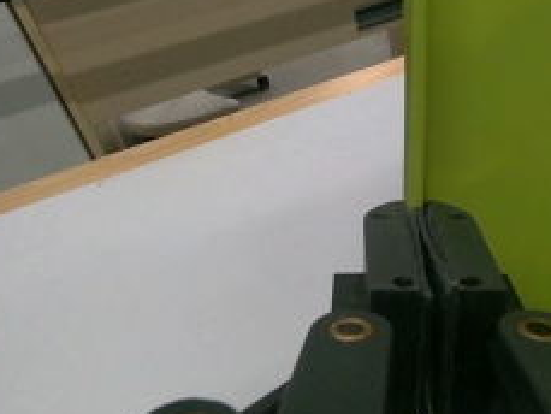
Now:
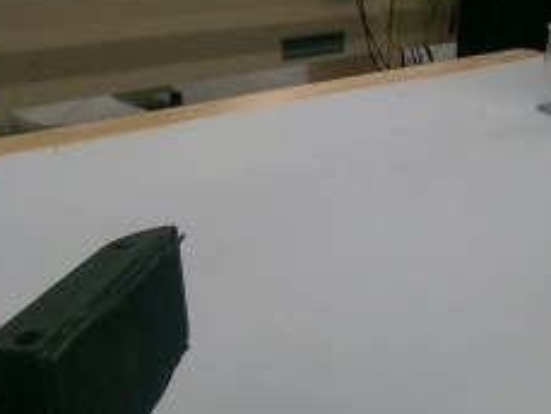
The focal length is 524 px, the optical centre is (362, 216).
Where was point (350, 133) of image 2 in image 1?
[393, 131]
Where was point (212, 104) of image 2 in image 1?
[261, 108]
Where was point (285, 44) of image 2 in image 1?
[359, 14]
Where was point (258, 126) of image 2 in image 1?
[297, 133]
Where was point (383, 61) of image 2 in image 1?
hidden
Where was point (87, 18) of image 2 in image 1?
[166, 20]
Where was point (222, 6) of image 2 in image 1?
out of view
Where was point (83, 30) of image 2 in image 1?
[164, 33]
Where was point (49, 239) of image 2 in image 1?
[80, 291]
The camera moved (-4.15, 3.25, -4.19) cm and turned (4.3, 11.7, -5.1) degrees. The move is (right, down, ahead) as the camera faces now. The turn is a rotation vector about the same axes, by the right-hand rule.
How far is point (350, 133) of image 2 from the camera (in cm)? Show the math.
Same point in image 1: (393, 131)
Lens distortion: small
With the camera's turn undone = (393, 131) rotated by (-4.3, -11.7, 5.1) degrees = (291, 169)
Shift in x = 291 - 350 = -59 px
Pixels from centre = 291 - 362 = -71 px
Depth = (focal length * move right - pixels from centre * move ahead) / shift = (524 * (-4.15) - (-71) * (-4.19)) / (-59) = (-2174.6 - 297.49) / (-59) = -2472.09 / (-59) = 41.9 cm
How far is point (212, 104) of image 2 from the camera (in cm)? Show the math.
Same point in image 1: (261, 108)
Lens distortion: small
With the camera's turn undone = (261, 108) rotated by (-4.3, -11.7, 5.1) degrees = (155, 129)
Shift in x = 155 - 212 = -57 px
Pixels from centre = 155 - 362 = -207 px
Depth = (focal length * move right - pixels from centre * move ahead) / shift = (524 * (-4.15) - (-207) * (-4.19)) / (-57) = (-2174.6 - 867.33) / (-57) = -3041.93 / (-57) = 53.4 cm
